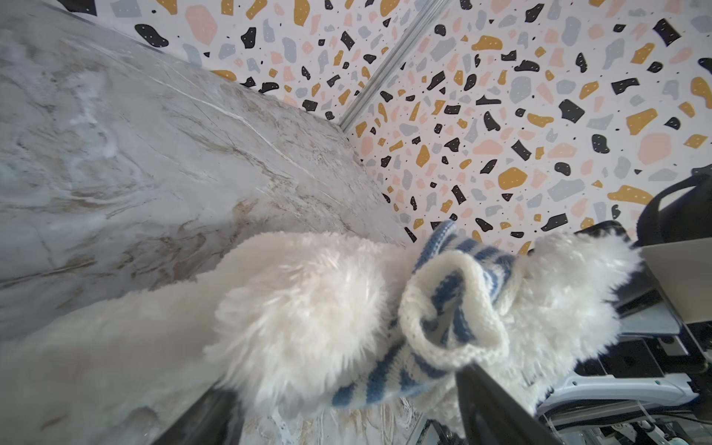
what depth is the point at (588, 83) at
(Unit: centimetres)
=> Depth: 60.0 centimetres.
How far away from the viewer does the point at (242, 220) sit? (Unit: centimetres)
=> Maybe 36.1 centimetres.
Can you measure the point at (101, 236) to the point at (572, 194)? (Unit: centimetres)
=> They're about 89.1 centimetres apart.
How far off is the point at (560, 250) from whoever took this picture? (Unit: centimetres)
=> Estimated at 10.8 centimetres.
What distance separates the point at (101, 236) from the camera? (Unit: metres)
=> Depth: 0.239 metres.
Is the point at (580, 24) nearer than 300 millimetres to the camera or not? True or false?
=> false
